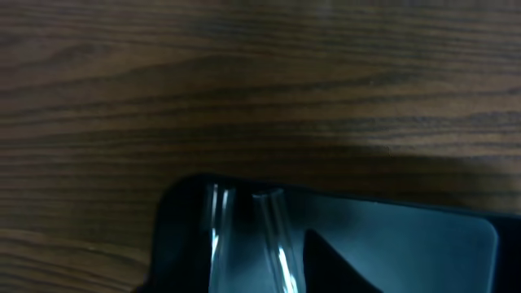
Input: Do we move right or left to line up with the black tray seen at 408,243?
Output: right
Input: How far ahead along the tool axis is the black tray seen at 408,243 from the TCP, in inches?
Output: 1.7
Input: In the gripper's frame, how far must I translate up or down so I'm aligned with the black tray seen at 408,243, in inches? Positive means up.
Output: -1.6
